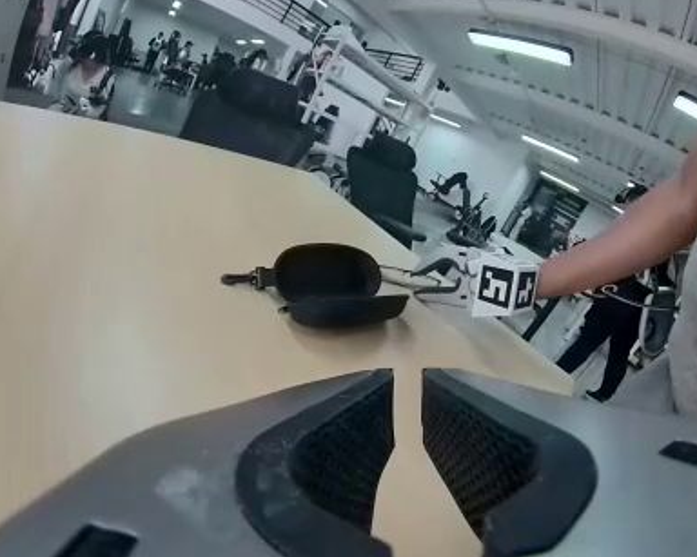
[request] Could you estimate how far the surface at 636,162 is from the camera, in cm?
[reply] Measured from the camera, the surface at 636,162 is 253.5 cm away.
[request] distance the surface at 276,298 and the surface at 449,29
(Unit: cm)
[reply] The estimated distance from the surface at 449,29 to the surface at 276,298 is 408.9 cm.
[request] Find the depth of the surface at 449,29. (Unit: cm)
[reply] The surface at 449,29 appears at a camera distance of 250.4 cm.
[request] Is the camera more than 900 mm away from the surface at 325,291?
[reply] No
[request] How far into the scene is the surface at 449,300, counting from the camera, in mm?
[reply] The surface at 449,300 sits 420 mm from the camera.
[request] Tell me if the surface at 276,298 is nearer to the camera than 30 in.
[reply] Yes
